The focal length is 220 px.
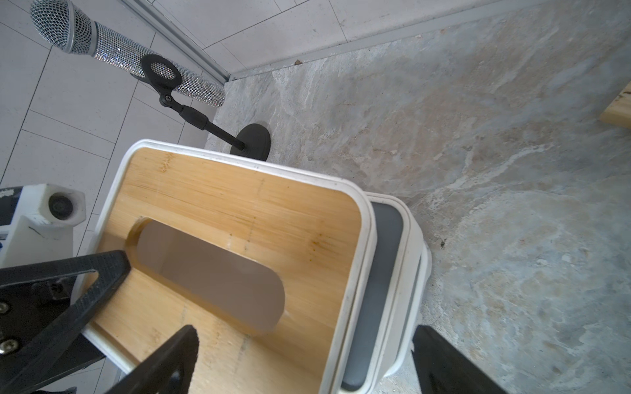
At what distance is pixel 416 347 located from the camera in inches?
3.57

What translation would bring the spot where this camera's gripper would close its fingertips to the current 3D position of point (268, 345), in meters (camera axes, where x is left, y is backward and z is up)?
(0.019, -0.011, -0.010)

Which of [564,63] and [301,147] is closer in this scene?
[564,63]

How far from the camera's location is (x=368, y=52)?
374 mm

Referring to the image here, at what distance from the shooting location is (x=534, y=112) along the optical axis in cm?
23.4

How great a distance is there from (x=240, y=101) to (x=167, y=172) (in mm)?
479

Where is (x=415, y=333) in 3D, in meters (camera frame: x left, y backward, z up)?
(-0.046, -0.092, -0.048)

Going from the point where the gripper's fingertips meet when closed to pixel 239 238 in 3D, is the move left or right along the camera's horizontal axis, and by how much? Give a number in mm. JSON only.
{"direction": "left", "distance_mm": 38}

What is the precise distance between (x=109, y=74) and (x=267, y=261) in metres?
0.64

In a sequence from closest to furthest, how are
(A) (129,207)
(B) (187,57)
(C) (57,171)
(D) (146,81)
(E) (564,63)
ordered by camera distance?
1. (A) (129,207)
2. (E) (564,63)
3. (D) (146,81)
4. (C) (57,171)
5. (B) (187,57)

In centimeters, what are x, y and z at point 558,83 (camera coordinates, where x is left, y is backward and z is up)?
(-26.2, -22.9, 12.1)

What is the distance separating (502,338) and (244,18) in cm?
61.1

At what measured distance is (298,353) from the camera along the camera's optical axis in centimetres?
10.0

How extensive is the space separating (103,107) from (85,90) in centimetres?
3.8

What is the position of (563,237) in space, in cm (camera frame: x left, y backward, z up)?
(-23.8, -20.3, -2.4)

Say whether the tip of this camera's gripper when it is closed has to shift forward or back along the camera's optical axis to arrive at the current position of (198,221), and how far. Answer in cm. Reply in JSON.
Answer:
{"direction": "forward", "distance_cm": 4.4}

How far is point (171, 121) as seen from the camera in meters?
0.60

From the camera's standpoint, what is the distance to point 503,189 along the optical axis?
0.23 m

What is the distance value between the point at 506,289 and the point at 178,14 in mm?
730

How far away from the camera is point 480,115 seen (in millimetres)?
262

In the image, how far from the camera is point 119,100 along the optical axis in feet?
1.69

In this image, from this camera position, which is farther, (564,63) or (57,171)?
(57,171)

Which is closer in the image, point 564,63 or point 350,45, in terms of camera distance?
point 564,63

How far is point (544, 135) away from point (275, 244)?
0.29m

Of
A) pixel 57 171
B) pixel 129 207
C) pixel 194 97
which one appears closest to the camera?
pixel 129 207

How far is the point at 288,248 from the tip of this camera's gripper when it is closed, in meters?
0.04

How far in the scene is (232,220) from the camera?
129 mm
